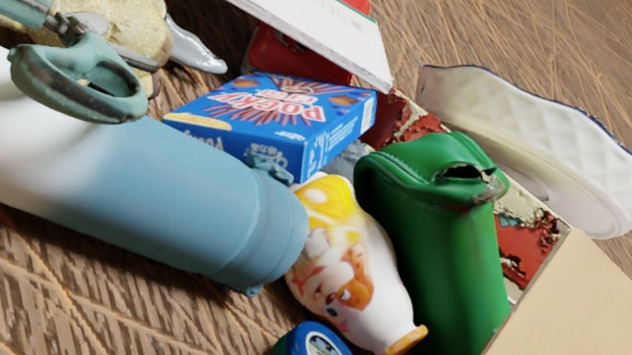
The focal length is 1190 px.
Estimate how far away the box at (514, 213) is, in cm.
81.8
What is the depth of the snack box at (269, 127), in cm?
70.9
